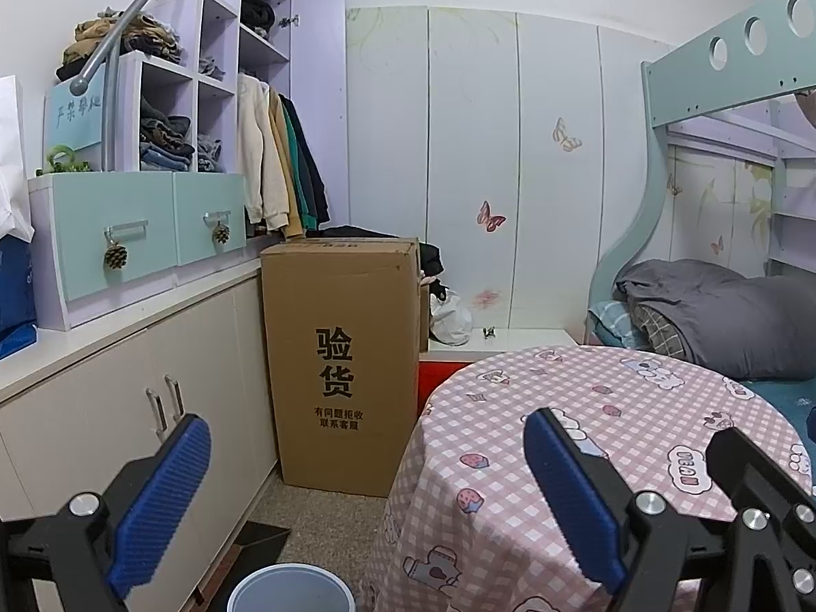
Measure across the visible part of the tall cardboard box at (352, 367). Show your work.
Physical size: about 44.9 cm
Edge pixels: (270, 369), (417, 367)
Size in the image = sqrt((417 - 270)^2 + (369 - 367)^2) = 147 px
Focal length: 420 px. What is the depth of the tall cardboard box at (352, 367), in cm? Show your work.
Depth = focal length * physical size / size in the image = 420 * 44.9 / 147 = 128.3 cm
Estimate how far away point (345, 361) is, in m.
1.218
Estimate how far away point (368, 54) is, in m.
1.634
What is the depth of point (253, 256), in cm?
139.2
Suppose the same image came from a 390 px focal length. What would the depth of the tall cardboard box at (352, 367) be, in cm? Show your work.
Depth = focal length * physical size / size in the image = 390 * 44.9 / 147 = 119.1 cm
